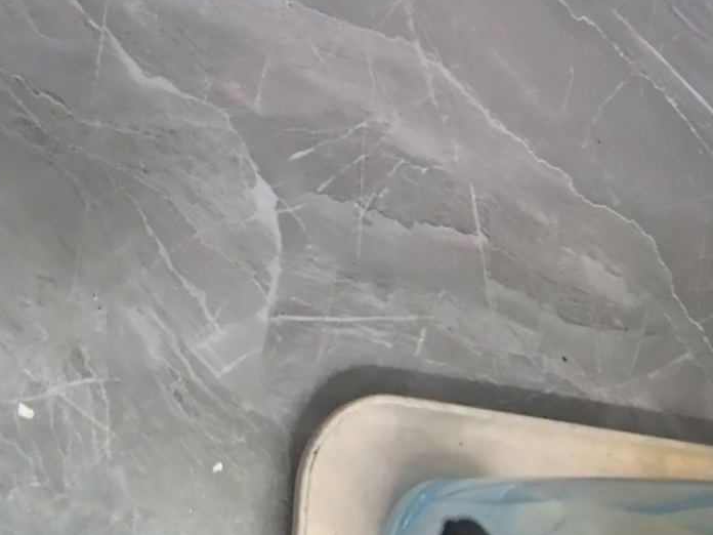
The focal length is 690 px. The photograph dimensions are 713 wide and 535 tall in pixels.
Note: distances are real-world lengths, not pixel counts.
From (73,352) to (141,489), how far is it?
0.163ft

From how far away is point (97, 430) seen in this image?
233mm

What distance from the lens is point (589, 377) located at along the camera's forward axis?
33.9 cm

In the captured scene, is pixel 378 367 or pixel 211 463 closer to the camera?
pixel 211 463

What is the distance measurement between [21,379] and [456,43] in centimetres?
23.8

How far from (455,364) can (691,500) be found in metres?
0.13

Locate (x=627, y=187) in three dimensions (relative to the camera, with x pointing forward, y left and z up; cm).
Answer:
(37.0, -12.6, 4.0)

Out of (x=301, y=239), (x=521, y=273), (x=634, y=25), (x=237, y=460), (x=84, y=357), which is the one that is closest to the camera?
(x=84, y=357)

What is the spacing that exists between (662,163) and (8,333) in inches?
12.67

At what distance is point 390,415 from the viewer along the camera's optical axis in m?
0.28

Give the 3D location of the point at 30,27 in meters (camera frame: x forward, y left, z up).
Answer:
(0.237, 0.125, 0.086)

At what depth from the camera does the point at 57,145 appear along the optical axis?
0.24m

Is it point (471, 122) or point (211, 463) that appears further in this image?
point (471, 122)

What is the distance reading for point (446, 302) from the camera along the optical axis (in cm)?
30.9

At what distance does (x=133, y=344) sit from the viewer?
24.2 centimetres

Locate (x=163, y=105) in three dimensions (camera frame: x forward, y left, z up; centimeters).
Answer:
(25.9, 7.7, 6.0)

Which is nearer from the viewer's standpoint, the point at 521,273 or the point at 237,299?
the point at 237,299

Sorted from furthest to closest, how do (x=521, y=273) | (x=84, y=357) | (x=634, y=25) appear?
1. (x=634, y=25)
2. (x=521, y=273)
3. (x=84, y=357)

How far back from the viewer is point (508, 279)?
1.072 feet

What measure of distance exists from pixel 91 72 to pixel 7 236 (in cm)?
6.8

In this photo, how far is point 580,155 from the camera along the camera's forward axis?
359mm

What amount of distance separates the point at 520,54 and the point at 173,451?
9.42 inches

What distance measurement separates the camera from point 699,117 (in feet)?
1.32
